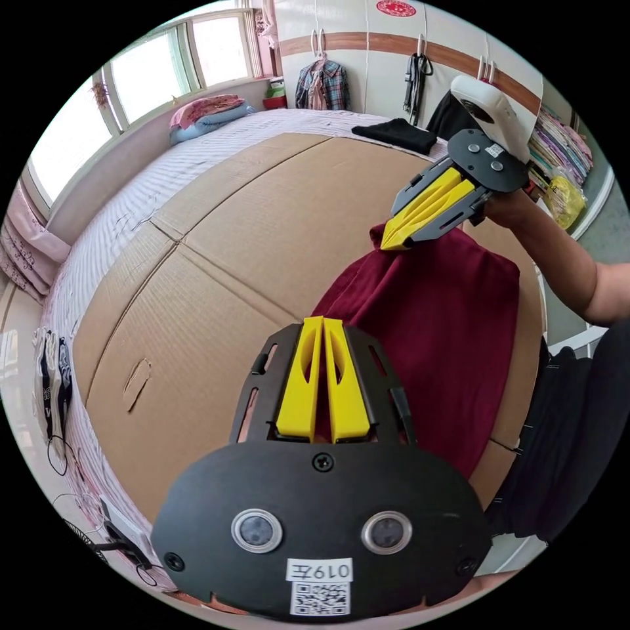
Can you see whether the spot at x=289, y=234 or the spot at x=202, y=375 is farther from the camera? the spot at x=289, y=234
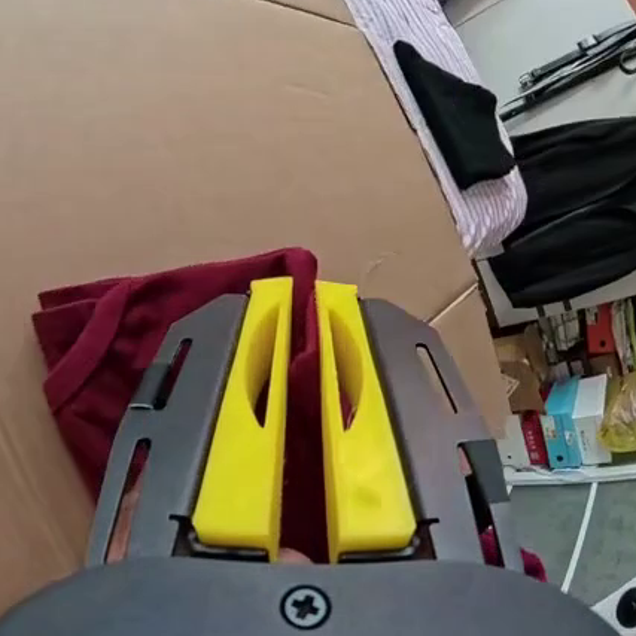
Can you see whether the spot at x=449, y=96 or the spot at x=115, y=94 is farther from the camera? the spot at x=449, y=96
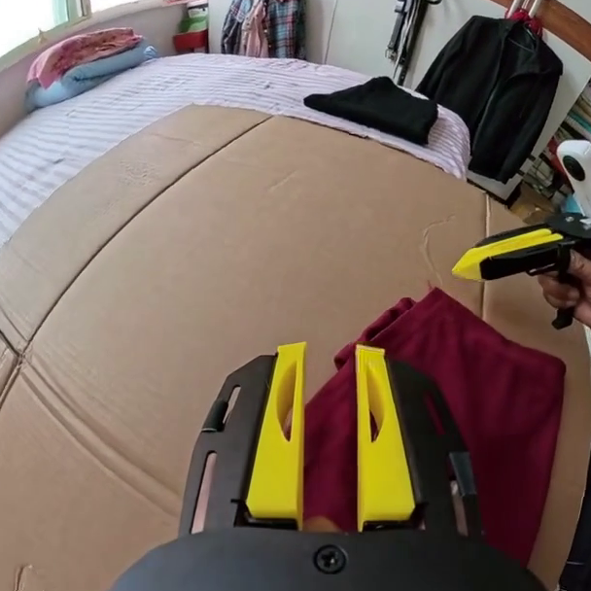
Can you see whether the spot at x=379, y=123 or the spot at x=430, y=339 is farther from the camera? the spot at x=379, y=123
